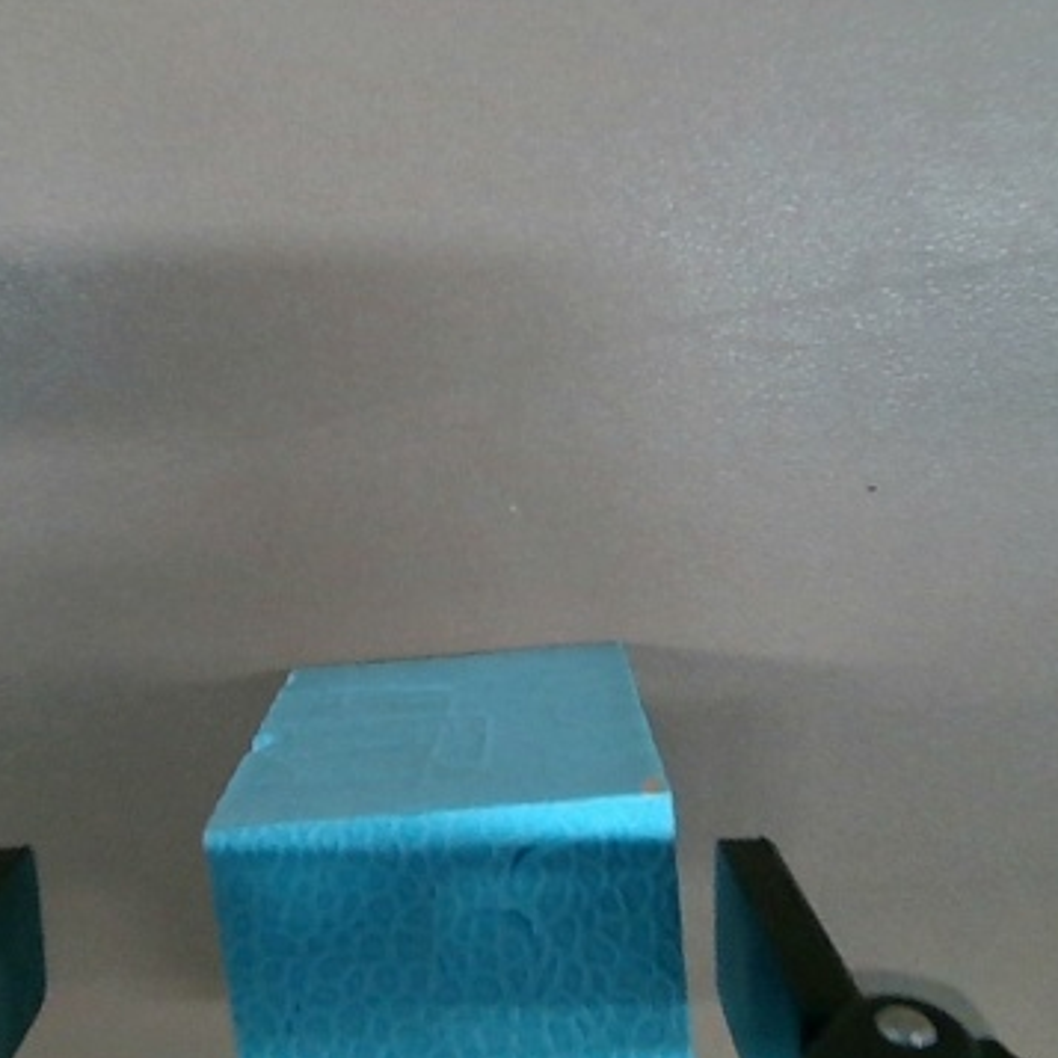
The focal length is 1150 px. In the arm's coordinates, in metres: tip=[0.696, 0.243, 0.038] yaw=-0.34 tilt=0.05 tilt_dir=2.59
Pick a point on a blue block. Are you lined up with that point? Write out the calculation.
Blue block: at (451, 905)
Spot straight below the gripper: (381, 857)
Gap right in the image ≈ 0.010 m
Gap up in the image ≈ 0.004 m
Image right, in the arm's axes = (cos(yaw), sin(yaw)) = (cos(-0.34), sin(-0.34)) = (0.943, -0.333)
Image up, in the arm's axes = (-sin(yaw), cos(yaw)) = (0.333, 0.943)
Move = gap right × image right + gap up × image up = 0.010 × (0.943, -0.333) + 0.004 × (0.333, 0.943) = (0.011, 0.000) m
Goal = tip + move = (0.696, 0.243) + (0.011, 0.000) = (0.707, 0.243) m
Length of the move = √(0.011² + 0.000²) = 0.011 m
Lined up (within 0.02 m)? 0.011 < 0.02, so yes
